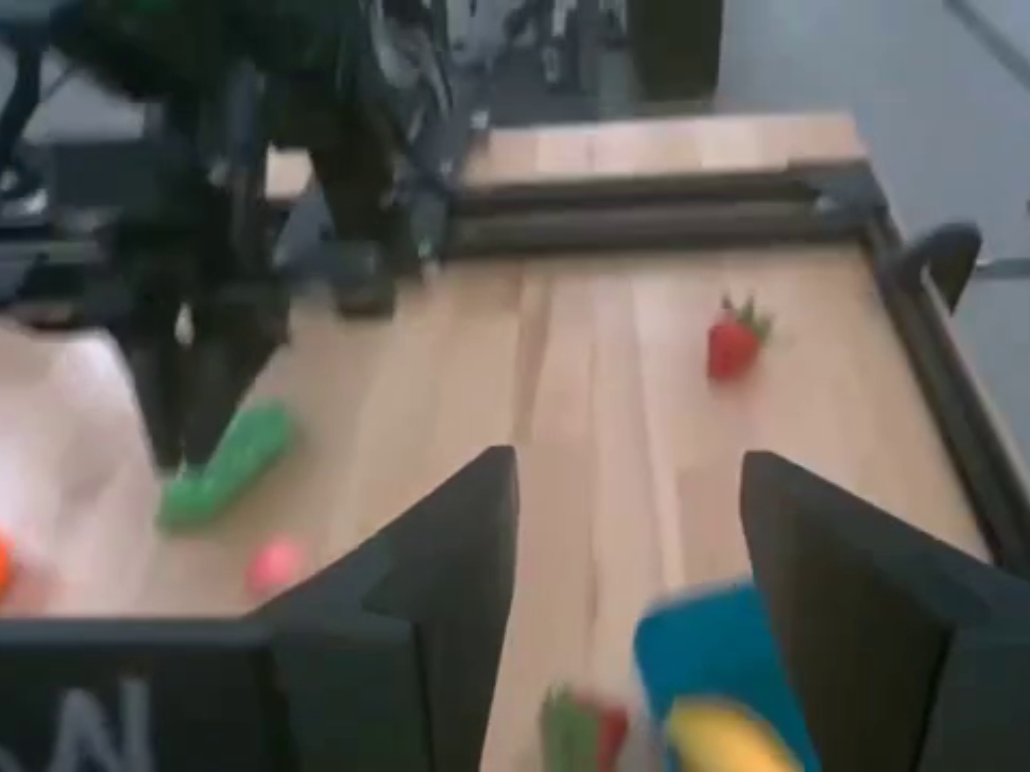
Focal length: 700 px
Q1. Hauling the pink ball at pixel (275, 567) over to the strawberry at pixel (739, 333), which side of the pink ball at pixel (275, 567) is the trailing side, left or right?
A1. Left

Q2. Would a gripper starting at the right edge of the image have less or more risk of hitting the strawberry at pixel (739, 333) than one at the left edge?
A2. More

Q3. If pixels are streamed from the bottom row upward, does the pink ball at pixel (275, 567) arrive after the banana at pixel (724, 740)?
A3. Yes

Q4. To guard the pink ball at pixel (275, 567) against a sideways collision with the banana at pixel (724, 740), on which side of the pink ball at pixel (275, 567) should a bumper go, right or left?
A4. Right

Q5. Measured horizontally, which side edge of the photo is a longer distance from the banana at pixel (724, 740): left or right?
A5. Left

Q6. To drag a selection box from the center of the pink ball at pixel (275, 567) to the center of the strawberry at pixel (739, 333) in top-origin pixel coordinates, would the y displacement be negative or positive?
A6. Negative

